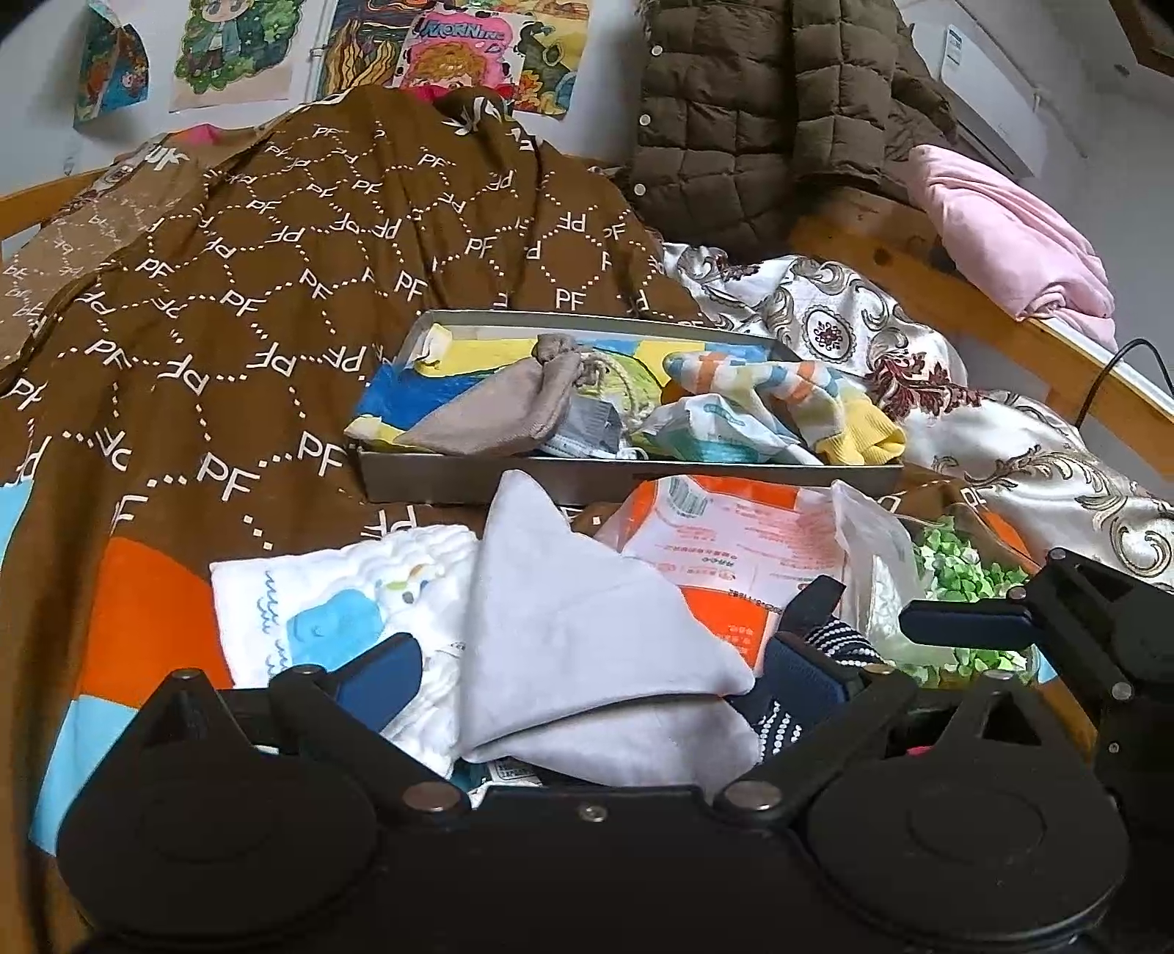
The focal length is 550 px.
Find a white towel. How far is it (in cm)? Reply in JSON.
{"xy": [593, 674], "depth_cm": 15.6}
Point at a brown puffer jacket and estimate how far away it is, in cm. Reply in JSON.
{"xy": [768, 100], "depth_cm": 65.6}
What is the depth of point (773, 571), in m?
0.24
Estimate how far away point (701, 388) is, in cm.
35.2
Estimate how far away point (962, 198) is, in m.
0.47
